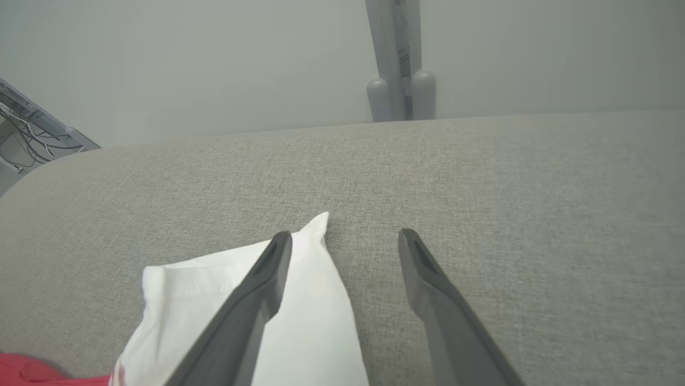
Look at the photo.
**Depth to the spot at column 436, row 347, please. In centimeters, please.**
around 6.9 centimeters

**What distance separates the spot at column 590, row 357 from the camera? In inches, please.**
around 3.6 inches

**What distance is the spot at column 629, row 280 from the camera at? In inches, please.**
around 4.0 inches

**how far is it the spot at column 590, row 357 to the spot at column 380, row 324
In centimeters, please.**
around 8.1 centimeters

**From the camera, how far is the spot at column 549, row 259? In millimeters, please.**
around 118 millimeters

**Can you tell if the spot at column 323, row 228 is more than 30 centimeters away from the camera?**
no

